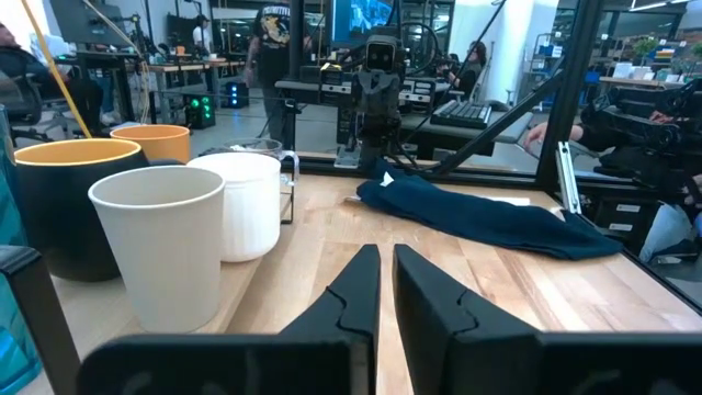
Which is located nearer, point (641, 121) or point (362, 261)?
point (362, 261)

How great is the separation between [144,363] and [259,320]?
0.330 metres

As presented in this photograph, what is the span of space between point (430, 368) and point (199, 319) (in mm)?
240

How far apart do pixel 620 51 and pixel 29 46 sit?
7123mm

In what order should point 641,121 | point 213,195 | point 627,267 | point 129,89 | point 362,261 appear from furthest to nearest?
point 129,89 > point 641,121 > point 627,267 > point 213,195 > point 362,261

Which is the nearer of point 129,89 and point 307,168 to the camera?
point 307,168

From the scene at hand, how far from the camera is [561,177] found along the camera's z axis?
69.3 centimetres

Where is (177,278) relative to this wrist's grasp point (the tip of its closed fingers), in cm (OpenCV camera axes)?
(-12.7, 3.2, 12.5)

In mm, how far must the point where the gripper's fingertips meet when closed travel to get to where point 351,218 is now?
459

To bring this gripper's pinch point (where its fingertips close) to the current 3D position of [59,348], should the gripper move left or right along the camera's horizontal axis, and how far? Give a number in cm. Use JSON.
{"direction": "left", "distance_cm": 10.6}

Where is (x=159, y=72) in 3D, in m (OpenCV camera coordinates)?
(-2.472, -1.630, 4.487)

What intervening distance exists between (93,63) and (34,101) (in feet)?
2.248

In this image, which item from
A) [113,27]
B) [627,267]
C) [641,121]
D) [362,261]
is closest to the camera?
[362,261]

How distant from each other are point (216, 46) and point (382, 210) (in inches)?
211.81

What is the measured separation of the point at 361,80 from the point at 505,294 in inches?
14.08

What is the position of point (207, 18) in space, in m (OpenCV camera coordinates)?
(-2.034, -2.551, 4.914)

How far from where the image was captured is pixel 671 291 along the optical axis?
42.5cm

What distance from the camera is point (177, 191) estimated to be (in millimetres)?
273

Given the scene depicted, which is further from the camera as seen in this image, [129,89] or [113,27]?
[129,89]

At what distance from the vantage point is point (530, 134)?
822mm

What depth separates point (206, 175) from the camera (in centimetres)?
26.9

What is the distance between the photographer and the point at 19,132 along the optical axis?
3.556m

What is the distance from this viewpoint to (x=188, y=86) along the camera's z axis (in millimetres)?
5038

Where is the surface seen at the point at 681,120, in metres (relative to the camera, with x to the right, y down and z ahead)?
(0.660, -0.163, 0.708)

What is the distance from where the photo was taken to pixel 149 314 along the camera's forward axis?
0.812 feet

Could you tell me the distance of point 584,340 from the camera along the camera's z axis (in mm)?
35

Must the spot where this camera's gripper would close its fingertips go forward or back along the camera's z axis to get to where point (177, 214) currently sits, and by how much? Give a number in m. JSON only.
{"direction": "forward", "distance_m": 0.104}
